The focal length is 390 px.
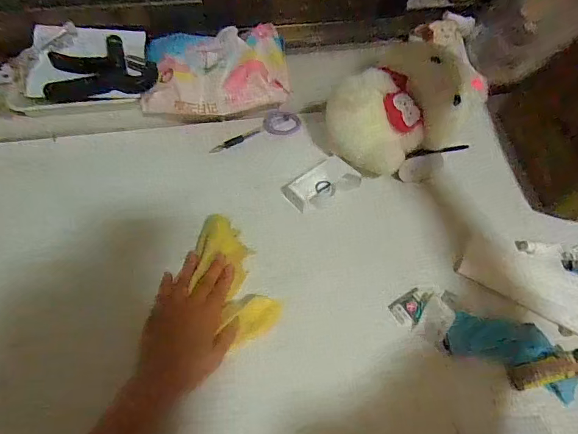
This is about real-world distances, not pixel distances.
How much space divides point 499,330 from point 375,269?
0.149 meters

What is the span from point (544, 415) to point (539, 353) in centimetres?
6.1

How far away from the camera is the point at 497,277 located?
1.570 feet

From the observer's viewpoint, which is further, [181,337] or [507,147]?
[507,147]

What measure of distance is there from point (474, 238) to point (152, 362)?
412mm

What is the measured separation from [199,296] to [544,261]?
0.424 meters

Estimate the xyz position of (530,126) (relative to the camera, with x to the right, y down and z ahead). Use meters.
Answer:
(0.342, -0.128, 0.555)

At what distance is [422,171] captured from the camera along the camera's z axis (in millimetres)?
549

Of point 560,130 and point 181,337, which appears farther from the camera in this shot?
point 560,130

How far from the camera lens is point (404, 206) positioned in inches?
20.63

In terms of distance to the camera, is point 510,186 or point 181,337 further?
point 510,186

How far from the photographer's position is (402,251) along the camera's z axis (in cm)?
49.4

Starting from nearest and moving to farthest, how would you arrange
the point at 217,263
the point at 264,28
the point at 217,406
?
the point at 217,406 → the point at 217,263 → the point at 264,28

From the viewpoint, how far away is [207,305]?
43.3 cm

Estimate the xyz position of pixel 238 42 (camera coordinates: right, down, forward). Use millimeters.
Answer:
(-70, -240, 540)

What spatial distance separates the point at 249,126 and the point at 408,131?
23.6 centimetres

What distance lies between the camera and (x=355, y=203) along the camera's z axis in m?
0.524

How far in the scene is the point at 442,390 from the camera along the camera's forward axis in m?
0.402

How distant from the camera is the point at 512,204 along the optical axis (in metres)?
0.540

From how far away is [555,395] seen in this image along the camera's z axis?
407 millimetres

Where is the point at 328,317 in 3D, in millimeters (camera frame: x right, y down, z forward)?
(45, 115, 450)

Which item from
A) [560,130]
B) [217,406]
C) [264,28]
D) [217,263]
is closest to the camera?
[217,406]

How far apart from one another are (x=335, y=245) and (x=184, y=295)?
0.193 metres
